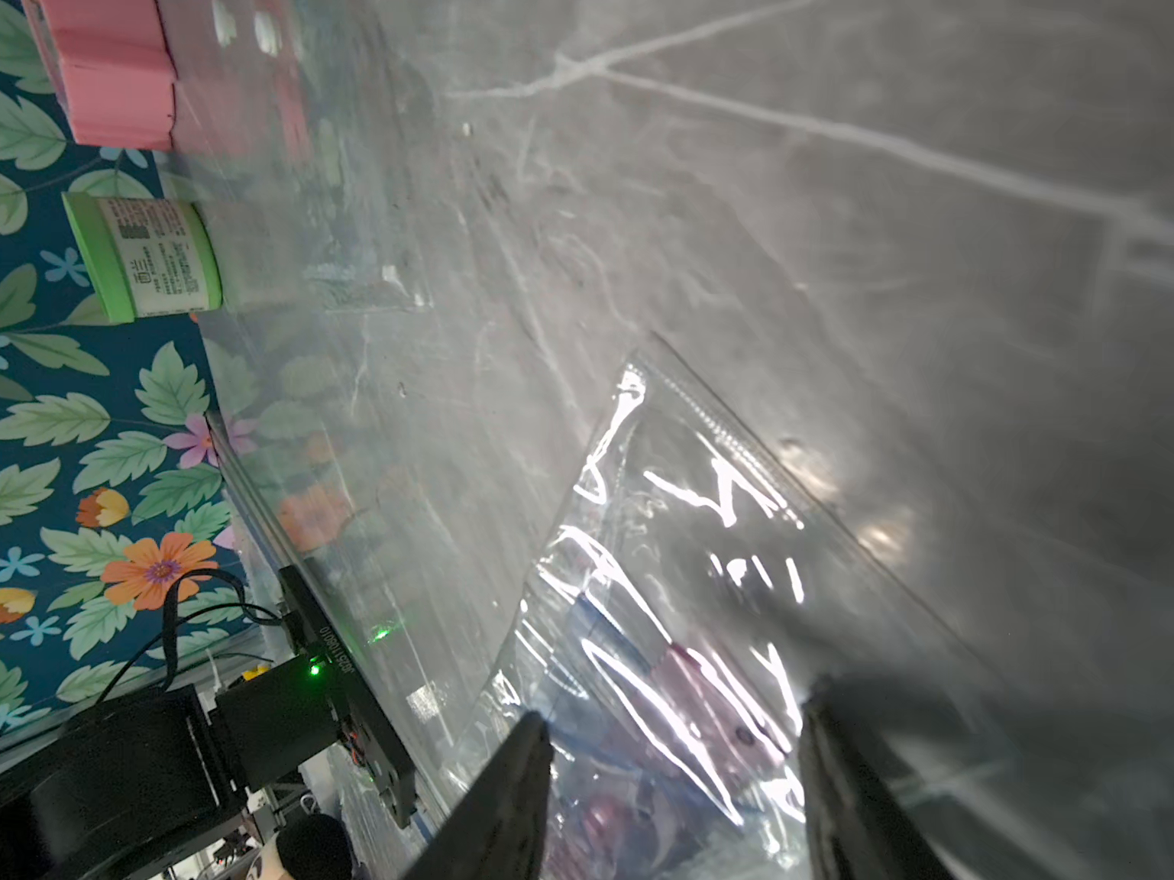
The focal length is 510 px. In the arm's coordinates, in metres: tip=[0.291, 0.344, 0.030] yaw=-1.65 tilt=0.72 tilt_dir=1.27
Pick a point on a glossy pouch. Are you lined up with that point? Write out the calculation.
Glossy pouch: at (699, 556)
Going straight down, the gripper lands at: (726, 677)
Offset right in the picture ≈ -0.007 m
Offset up in the picture ≈ 0.025 m
Picture right, in the arm's axes = (cos(yaw), sin(yaw)) = (cos(-1.65), sin(-1.65)) = (-0.079, -0.997)
Picture up, in the arm's axes = (-sin(yaw), cos(yaw)) = (0.997, -0.079)
Move = offset right × picture right + offset up × picture up = -0.007 × (-0.079, -0.997) + 0.025 × (0.997, -0.079) = (0.025, 0.005) m
New position = tip + move = (0.291, 0.344) + (0.025, 0.005) = (0.316, 0.349) m
Distance to move = √(0.025² + 0.005²) = 0.025 m
Lined up (within 0.02 m)? 0.025 ≥ 0.02, so no
